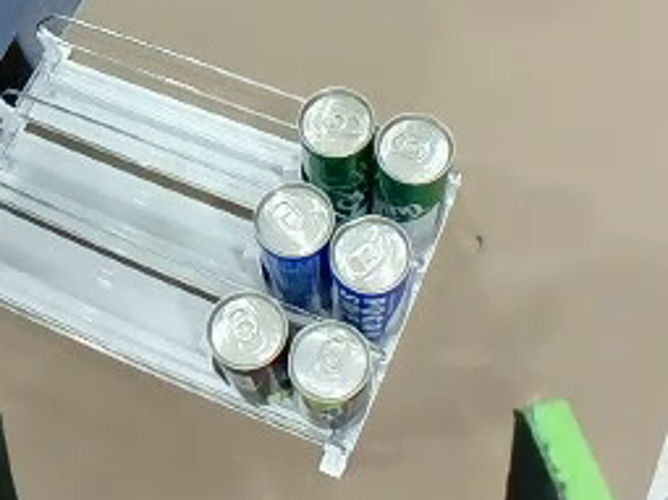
How much jaw opening does the blue can at (297,215) require, in cm? Digits only.
4.1

Estimate how far from the lens the green can at (339,119) is. Answer in cm. Digits only.
62.0

How distant is the blue can at (297,215) from the green can at (339,119), in cm? Digits only.
7.4

